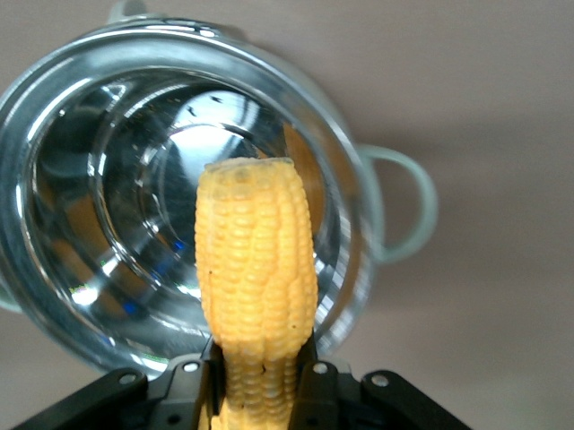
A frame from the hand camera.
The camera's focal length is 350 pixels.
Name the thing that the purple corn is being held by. The corn is actually yellow, and it is held by a black gripper.
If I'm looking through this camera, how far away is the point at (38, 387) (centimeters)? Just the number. 44
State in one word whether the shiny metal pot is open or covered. Open
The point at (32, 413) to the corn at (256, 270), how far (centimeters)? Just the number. 54
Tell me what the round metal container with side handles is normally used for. It is normally used for cooking food.
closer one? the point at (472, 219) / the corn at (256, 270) corn at (256, 270)
